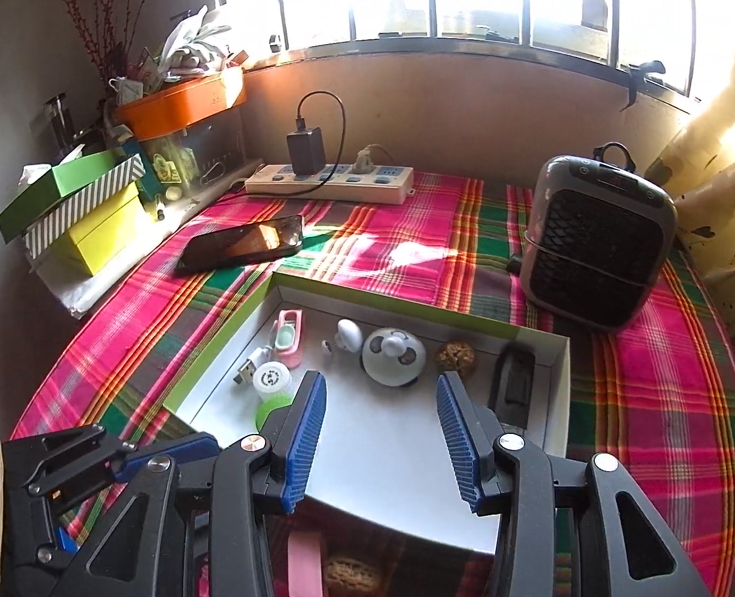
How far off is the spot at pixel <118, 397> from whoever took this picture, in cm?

About 22.7 cm

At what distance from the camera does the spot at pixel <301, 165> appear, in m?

About 0.443 m

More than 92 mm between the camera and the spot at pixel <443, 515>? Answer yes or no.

Yes

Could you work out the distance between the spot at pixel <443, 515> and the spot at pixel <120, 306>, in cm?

About 40.3 cm

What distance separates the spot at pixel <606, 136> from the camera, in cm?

About 34.1 cm

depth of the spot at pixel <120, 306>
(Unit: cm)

About 32.0 cm

